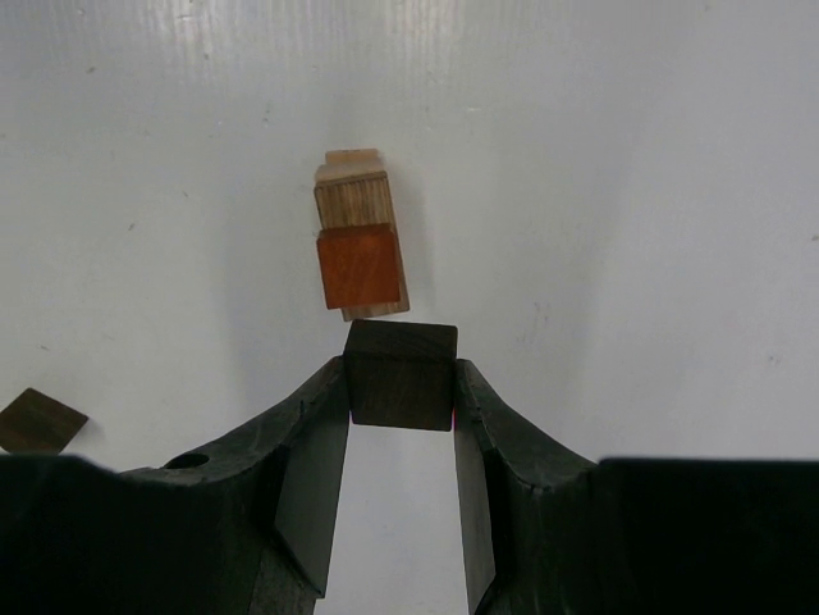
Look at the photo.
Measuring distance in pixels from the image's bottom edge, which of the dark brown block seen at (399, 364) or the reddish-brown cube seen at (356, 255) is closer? The dark brown block.
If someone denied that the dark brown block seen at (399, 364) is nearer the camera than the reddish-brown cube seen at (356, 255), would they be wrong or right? Wrong.
